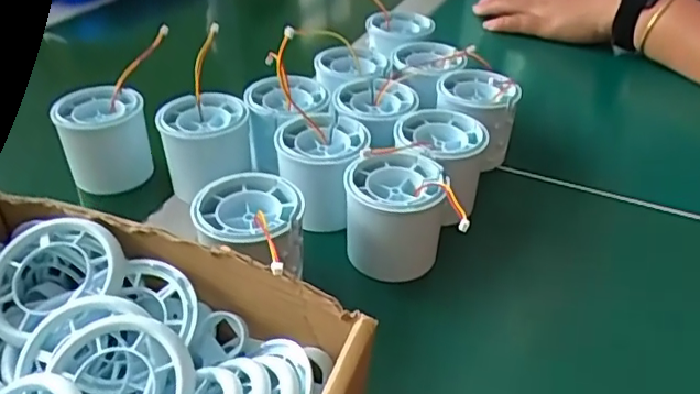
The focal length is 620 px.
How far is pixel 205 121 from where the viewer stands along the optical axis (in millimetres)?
390

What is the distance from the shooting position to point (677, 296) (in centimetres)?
39.9

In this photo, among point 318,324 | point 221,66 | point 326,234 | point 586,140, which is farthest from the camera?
point 221,66

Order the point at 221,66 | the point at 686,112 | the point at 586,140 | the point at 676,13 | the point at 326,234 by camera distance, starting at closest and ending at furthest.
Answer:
the point at 326,234 < the point at 676,13 < the point at 686,112 < the point at 586,140 < the point at 221,66

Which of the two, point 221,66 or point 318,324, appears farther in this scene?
point 221,66

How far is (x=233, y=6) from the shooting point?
2.846 ft

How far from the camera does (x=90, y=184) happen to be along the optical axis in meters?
0.404

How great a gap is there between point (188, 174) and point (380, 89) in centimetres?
13.7

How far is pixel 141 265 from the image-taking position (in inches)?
10.51

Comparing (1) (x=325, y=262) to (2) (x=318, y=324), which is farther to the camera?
(1) (x=325, y=262)

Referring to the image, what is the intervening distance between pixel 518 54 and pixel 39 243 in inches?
19.11

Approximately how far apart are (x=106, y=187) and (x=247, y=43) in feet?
1.816

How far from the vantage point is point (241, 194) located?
324 millimetres

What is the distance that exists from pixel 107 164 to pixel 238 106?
9.3cm

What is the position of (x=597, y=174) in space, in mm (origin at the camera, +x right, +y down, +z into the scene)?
(274, -25, 689)

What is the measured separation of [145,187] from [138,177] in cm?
1.5

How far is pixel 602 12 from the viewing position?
2.244 feet

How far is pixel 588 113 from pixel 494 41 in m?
0.121

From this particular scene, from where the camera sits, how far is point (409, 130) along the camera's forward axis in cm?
37.5

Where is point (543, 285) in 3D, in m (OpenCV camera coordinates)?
(0.131, 0.060, 0.421)

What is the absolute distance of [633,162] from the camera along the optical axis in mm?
658

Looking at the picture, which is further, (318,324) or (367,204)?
(367,204)

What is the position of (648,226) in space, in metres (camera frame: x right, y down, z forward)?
(0.192, 0.019, 0.400)
